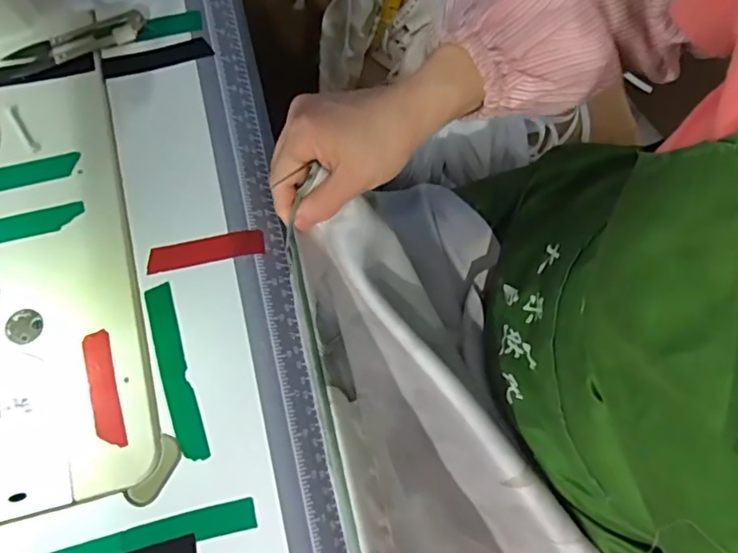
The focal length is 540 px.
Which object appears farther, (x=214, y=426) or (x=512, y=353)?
(x=512, y=353)

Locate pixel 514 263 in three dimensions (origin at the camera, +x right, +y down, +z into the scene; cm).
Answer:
(12.2, -1.1, 45.5)

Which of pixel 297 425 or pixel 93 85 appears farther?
pixel 93 85

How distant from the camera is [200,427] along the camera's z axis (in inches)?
13.20

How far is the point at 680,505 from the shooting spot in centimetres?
25.4

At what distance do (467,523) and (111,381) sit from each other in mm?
320

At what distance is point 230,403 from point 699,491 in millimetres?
253

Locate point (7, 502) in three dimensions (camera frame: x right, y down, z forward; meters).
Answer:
(-0.214, 0.134, 0.321)

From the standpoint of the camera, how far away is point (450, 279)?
535 millimetres

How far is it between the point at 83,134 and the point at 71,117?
0.056ft

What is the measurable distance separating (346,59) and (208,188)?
1.293 ft

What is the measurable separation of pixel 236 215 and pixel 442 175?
41.5 cm

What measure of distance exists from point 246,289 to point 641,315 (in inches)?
9.15

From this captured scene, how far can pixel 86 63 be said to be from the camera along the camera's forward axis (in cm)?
39.2

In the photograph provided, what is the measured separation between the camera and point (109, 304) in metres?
0.351

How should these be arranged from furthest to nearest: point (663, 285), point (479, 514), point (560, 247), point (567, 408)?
point (479, 514) > point (560, 247) > point (567, 408) > point (663, 285)

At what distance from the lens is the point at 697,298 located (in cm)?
22.6

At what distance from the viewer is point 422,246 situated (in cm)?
54.0

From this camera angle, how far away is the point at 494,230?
53.4cm

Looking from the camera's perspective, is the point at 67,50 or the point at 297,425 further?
the point at 67,50

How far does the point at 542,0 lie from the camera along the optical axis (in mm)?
325

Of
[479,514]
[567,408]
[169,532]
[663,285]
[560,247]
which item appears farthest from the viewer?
[479,514]

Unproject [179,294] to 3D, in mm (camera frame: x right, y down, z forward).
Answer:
(-123, 12, 352)
